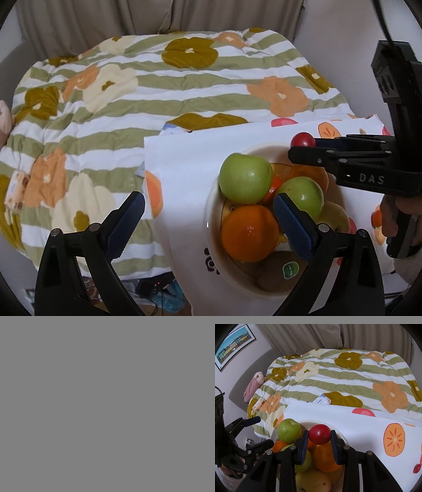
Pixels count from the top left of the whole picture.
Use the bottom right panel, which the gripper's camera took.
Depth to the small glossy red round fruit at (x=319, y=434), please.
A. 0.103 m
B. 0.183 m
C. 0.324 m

A

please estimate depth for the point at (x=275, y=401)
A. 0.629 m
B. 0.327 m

A

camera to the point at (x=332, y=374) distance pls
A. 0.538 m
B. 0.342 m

A

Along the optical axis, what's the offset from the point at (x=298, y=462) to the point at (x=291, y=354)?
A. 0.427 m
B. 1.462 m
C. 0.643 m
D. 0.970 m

D

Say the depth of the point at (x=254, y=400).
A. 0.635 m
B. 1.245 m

A

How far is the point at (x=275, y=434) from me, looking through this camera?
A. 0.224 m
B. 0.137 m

A

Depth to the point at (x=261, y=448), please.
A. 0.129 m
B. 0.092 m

B

